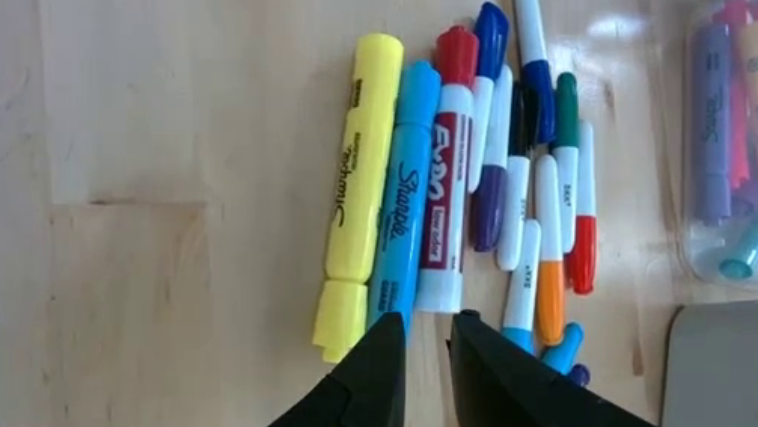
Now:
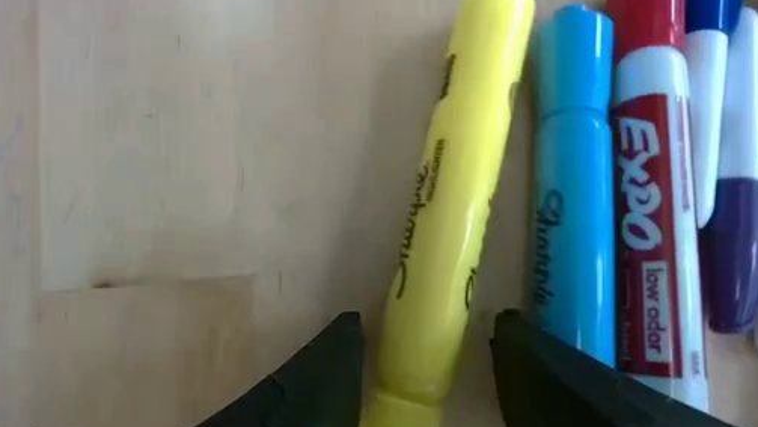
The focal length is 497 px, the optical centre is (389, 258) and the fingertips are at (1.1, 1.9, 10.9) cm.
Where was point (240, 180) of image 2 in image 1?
[197, 139]
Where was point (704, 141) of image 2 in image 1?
[476, 142]
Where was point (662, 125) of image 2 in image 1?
[452, 130]
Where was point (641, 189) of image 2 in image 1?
[437, 165]
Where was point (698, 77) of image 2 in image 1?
[477, 104]
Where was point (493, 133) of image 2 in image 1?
[386, 131]
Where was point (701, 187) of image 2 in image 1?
[472, 169]
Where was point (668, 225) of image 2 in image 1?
[448, 187]
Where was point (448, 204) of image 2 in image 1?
[365, 173]
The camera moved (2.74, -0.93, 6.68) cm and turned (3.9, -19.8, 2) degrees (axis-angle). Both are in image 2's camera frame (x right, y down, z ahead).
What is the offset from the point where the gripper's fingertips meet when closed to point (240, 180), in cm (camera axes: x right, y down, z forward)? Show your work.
In image 1: (197, 139)
Lens distortion: small
Corrected for the turn = (197, 139) rotated by (-3.9, 19.8, -2) degrees = (376, 185)
Parallax in x = 376 - 240 = 136 px
Pixels from centre = 376 - 389 = -13 px
Depth = (focal length · move right - pixels from centre · move ahead) / parallax = (497 · 2.74 - (-13) · 6.68) / 136 = (1361.78 - (-86.84)) / 136 = 1448.62 / 136 = 10.7 cm
Right of the camera = (x - centre x) · depth / focal length = (240 - 389) · 10.7 / 497 = -3.2 cm
Down from the camera = (y - centre y) · depth / focal length = (180 - 258) · 10.7 / 497 = -1.7 cm
From the fingertips = (right, down, depth) - fingertips = (-3.2, -1.7, 10.7) - (1.1, 1.9, 10.9) = (-4.3, -3.6, -0.2) cm
Is that point where the fingertips would close? no
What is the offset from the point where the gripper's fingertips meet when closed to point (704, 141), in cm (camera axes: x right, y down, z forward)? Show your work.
In image 1: (476, 142)
Lens distortion: small, but there's too little parallax to triangulate reliably
Depth by eye ≈ 11.8 cm
Right of the camera = (x - centre x) · depth / focal length = (704 - 389) · 11.8 / 497 = 7.5 cm
Down from the camera = (y - centre y) · depth / focal length = (141 - 258) · 11.8 / 497 = -2.8 cm
From the fingertips = (right, down, depth) - fingertips = (7.5, -2.8, 11.8) - (1.1, 1.9, 10.9) = (6.4, -4.7, 0.9) cm
Is that point where the fingertips would close? no
